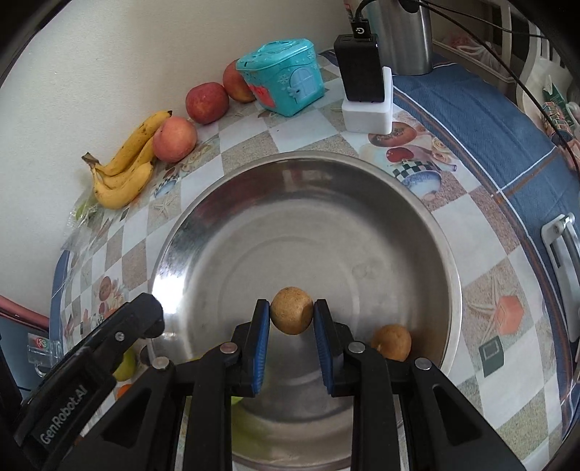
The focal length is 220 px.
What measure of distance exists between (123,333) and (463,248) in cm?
21.4

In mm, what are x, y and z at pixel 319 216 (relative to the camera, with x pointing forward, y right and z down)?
(175, 25, -26)

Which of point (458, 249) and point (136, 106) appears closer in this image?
point (458, 249)

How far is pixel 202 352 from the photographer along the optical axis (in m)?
0.17

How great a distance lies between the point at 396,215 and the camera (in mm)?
133

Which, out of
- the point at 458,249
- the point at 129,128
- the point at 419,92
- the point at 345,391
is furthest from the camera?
the point at 129,128

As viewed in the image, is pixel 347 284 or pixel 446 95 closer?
pixel 347 284

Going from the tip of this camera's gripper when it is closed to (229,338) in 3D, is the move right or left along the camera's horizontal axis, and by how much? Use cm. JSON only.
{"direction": "left", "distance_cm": 4.9}

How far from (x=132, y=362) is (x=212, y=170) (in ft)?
0.81

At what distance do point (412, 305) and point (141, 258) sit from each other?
29.6cm

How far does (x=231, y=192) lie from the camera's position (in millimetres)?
188

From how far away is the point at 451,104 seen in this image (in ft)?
0.56

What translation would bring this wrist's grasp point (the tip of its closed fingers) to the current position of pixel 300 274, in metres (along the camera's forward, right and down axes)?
(0.036, 0.007, -0.018)

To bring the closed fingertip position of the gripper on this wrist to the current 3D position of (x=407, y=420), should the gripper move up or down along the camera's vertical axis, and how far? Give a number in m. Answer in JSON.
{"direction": "down", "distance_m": 0.023}

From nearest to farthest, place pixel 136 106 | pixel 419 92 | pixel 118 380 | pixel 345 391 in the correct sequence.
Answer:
pixel 345 391 → pixel 118 380 → pixel 419 92 → pixel 136 106

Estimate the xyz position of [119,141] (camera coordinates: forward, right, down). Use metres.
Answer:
(0.330, -0.362, -0.231)

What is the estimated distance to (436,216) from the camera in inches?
5.58

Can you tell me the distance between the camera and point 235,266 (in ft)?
0.62

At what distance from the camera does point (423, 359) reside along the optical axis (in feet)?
0.22

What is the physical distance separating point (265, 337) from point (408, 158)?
7.27 inches

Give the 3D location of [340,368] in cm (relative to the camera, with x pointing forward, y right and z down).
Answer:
(6.9, 1.8, 4.2)

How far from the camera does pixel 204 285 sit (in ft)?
0.62

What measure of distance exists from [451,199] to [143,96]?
1.635 feet

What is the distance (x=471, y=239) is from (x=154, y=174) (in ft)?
1.42

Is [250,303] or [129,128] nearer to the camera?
[250,303]

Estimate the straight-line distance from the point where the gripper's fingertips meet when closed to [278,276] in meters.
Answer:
0.04

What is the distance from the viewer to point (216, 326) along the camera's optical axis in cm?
17.3
